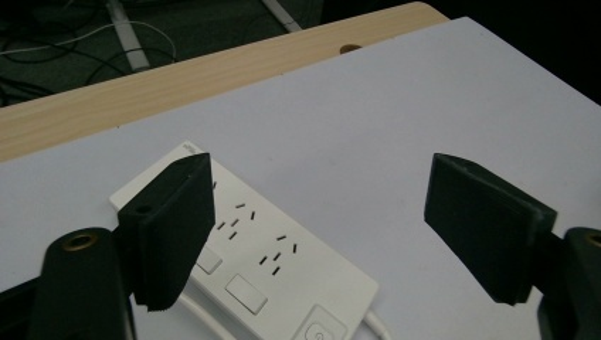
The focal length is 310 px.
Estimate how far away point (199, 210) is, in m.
0.090
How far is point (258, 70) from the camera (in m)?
0.426
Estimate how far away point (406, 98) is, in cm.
40.0
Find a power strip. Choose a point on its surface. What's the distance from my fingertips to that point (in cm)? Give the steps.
Where the fingertips would meet: at (328, 175), depth ≈ 11.2 cm
Power strip: at (272, 274), depth ≈ 23.1 cm
Forward = object depth − fingertip depth = 23.1 − 11.2 = 11.9 cm
Right of the fingertips ≈ -3.1 cm
Down from the fingertips ≈ 7.6 cm
Distance = √(forward² + right² + down²) = √(11.9² + (-3.1)² + 7.6²) = 14.5 cm
